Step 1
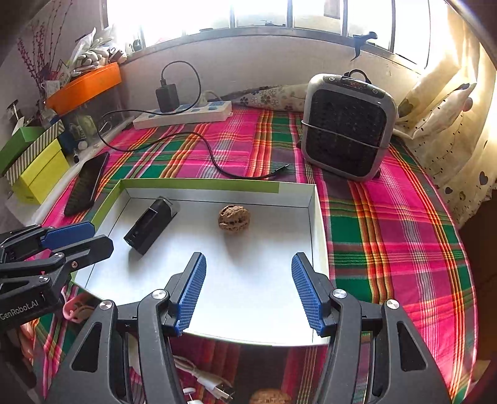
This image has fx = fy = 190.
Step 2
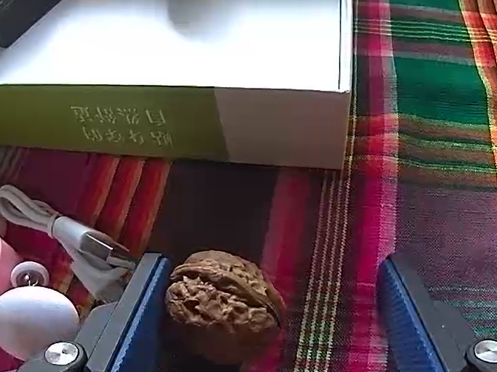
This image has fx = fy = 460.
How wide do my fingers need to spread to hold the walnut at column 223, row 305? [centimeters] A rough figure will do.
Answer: 3 centimetres
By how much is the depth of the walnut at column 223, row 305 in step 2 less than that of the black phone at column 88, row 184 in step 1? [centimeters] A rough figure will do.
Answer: 15 centimetres
